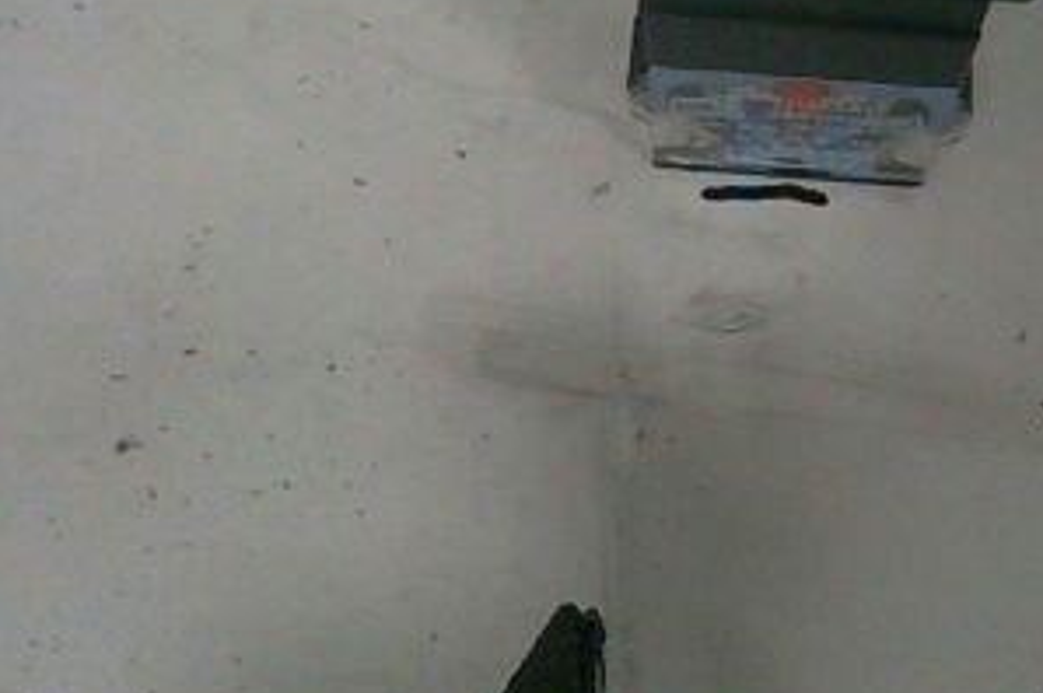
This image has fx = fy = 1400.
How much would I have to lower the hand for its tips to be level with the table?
The fingertips are 5 cm off the table.
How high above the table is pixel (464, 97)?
Relative to the table, the height of pixel (464, 97) is 0 cm.
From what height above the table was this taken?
The camera is 15 cm above the table.
